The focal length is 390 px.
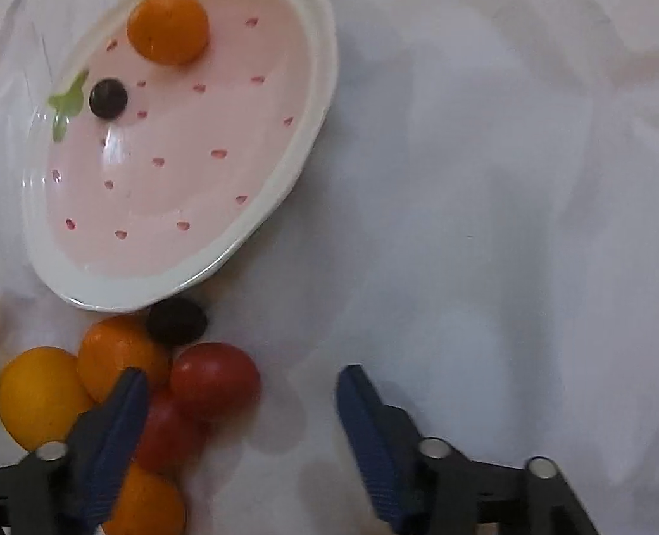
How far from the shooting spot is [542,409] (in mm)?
95

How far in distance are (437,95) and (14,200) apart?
0.27 metres

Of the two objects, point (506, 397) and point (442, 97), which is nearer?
point (506, 397)

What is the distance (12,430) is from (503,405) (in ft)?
0.65

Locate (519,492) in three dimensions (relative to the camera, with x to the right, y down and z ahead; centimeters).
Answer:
(4.7, 5.0, 7.1)

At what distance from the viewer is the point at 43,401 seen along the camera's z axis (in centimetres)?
12.8

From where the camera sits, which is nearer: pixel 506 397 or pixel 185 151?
pixel 506 397

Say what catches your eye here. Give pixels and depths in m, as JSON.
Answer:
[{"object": "small mandarin", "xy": [169, 26], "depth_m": 0.154}, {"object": "dark plum", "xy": [178, 321], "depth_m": 0.148}, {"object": "white printed cloth", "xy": [513, 234], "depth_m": 0.111}, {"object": "dark grape", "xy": [107, 98], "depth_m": 0.183}, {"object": "plate", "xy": [272, 196], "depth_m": 0.121}]

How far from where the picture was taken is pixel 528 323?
0.341 ft

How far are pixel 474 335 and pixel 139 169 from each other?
0.563ft

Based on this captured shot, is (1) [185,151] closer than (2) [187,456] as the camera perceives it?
No

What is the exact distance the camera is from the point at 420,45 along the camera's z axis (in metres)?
0.13

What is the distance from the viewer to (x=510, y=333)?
106 mm

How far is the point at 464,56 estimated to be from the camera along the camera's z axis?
12.2cm

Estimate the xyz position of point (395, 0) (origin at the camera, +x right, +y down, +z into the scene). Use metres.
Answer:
(0.034, -0.109, 0.134)

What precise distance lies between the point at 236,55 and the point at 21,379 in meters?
0.19

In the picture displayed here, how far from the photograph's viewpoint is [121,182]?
183 millimetres

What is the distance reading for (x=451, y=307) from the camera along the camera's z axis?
11.7 cm
